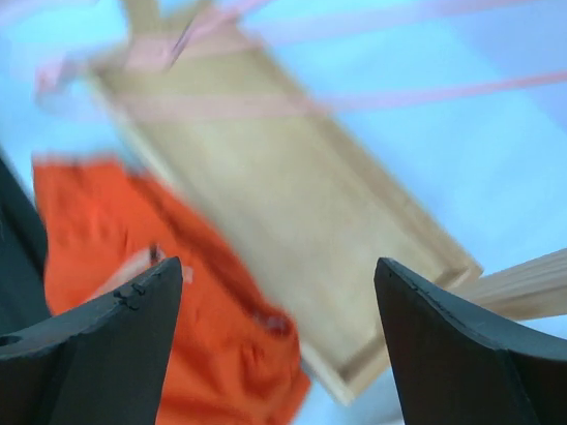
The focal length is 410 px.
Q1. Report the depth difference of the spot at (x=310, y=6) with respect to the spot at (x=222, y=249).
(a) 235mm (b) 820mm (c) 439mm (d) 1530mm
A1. a

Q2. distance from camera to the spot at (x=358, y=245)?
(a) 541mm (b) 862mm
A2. a

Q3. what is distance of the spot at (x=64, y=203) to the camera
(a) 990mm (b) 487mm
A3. b

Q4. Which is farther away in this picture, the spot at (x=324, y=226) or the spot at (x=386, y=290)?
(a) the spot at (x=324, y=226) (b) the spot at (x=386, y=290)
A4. a

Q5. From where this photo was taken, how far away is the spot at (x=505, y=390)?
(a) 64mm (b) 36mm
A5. a

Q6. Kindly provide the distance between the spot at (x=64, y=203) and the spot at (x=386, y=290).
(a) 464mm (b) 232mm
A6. a

